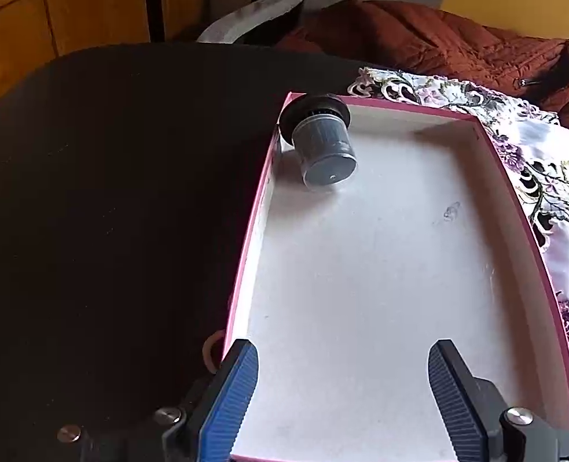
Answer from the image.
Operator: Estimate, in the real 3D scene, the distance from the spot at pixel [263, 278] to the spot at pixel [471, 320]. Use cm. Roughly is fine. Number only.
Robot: 13
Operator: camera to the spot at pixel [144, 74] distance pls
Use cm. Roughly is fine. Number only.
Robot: 44
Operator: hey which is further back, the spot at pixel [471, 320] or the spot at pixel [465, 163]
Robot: spot at pixel [465, 163]
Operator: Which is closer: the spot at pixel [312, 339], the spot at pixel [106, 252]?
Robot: spot at pixel [312, 339]
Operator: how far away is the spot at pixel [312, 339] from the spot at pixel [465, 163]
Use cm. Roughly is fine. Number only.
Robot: 22
